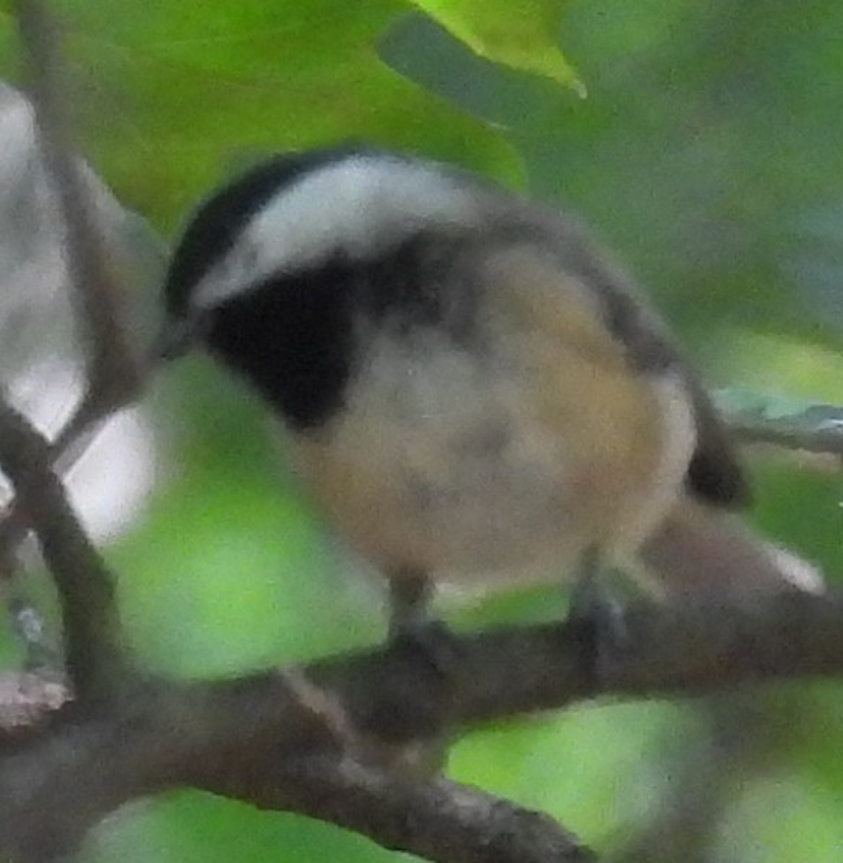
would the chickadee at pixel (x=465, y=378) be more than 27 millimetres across yes
